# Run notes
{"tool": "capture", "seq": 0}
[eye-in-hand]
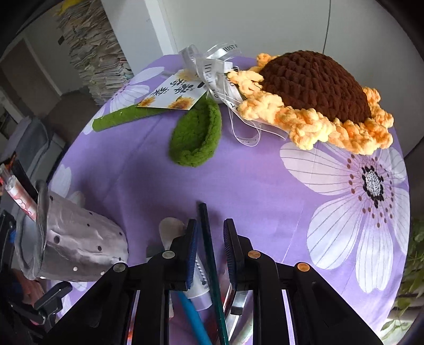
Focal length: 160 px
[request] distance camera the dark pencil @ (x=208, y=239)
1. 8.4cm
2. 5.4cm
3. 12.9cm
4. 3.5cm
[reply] 3. 12.9cm
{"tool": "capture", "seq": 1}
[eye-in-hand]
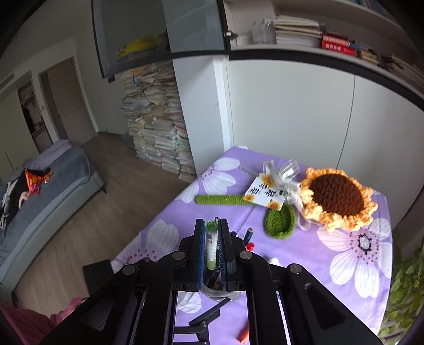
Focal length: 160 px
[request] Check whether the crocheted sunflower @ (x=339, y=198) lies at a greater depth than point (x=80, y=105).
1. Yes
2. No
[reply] 2. No
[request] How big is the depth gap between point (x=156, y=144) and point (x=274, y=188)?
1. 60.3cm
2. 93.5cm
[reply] 2. 93.5cm
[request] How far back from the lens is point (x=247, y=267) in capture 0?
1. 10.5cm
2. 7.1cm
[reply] 2. 7.1cm
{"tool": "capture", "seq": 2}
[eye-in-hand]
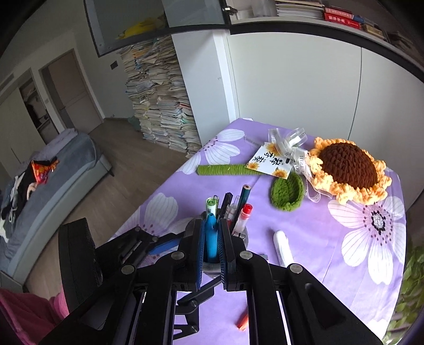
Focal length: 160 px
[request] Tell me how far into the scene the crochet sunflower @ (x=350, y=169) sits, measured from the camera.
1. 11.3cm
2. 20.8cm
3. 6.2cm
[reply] 2. 20.8cm
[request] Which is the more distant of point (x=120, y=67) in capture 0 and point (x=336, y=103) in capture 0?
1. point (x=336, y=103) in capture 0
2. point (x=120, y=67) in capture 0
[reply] 2. point (x=120, y=67) in capture 0
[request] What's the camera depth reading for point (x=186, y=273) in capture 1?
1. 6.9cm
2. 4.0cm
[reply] 1. 6.9cm
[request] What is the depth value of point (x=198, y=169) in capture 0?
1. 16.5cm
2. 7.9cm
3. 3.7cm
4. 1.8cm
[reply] 1. 16.5cm
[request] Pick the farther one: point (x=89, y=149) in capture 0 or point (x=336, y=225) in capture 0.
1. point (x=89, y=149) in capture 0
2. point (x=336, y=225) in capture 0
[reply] 1. point (x=89, y=149) in capture 0
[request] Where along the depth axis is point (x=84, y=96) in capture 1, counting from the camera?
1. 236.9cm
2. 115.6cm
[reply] 1. 236.9cm
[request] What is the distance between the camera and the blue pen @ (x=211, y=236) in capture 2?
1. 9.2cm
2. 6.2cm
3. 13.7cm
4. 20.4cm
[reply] 3. 13.7cm
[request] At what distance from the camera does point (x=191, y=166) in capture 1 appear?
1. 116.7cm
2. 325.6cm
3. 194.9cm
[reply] 1. 116.7cm
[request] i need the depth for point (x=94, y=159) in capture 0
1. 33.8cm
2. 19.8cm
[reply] 2. 19.8cm
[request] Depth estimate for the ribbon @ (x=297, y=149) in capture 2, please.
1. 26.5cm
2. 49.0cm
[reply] 1. 26.5cm
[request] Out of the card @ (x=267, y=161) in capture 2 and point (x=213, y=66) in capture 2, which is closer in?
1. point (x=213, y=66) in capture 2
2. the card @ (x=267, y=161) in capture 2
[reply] 2. the card @ (x=267, y=161) in capture 2
